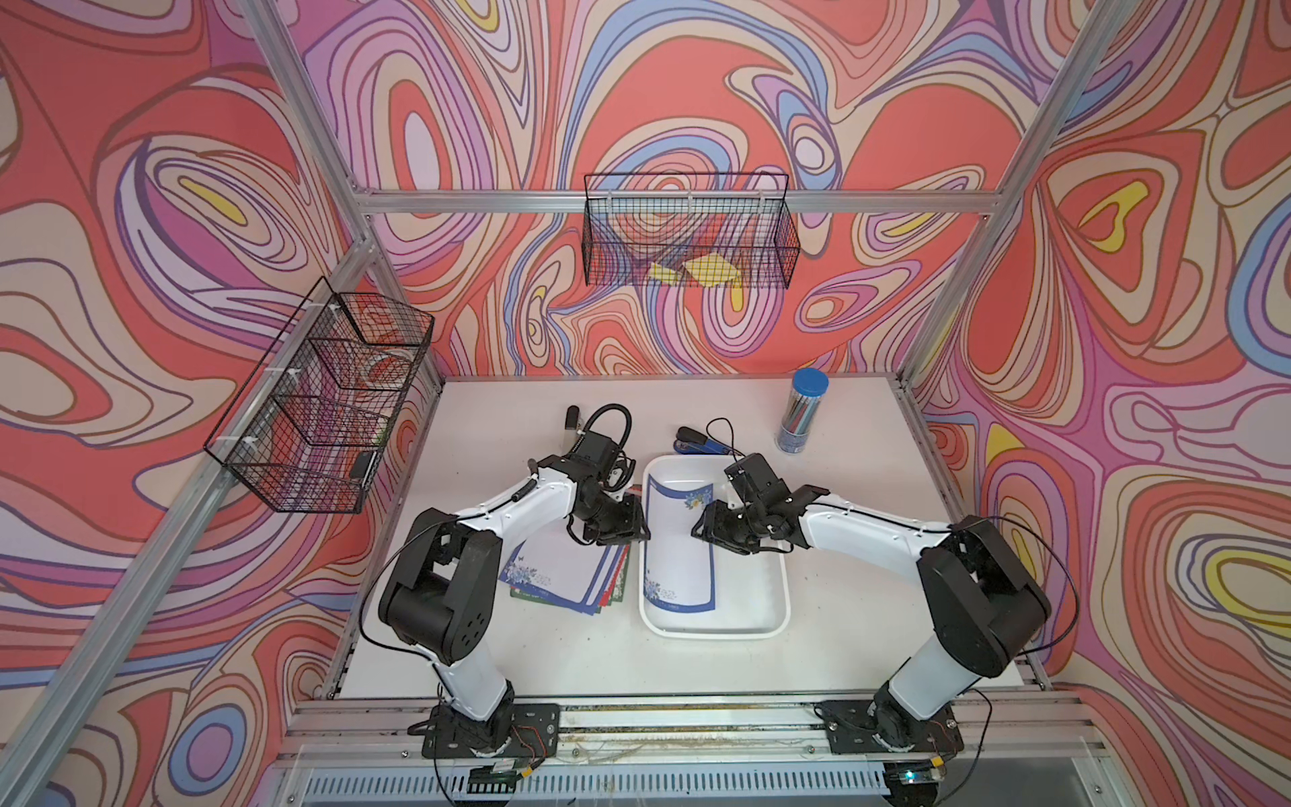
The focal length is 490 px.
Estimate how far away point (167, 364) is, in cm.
56.7
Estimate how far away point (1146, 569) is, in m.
0.67
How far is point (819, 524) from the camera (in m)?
0.62
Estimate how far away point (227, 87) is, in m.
0.67
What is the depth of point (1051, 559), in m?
0.83
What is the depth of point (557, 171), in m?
0.90
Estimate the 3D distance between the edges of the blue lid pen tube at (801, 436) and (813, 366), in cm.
15.3
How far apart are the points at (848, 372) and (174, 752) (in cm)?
138.0
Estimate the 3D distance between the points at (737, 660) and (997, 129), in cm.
99.8
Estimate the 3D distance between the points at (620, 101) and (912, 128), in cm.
49.8
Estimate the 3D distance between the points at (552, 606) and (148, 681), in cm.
50.3
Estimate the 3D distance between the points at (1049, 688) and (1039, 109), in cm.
96.5
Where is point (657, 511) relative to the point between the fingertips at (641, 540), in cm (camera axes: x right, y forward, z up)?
3.2, 9.4, 3.6
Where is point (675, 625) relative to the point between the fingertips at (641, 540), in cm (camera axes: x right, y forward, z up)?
6.1, -2.4, -14.3
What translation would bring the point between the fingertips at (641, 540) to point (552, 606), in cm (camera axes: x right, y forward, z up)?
-15.6, -1.8, -11.2
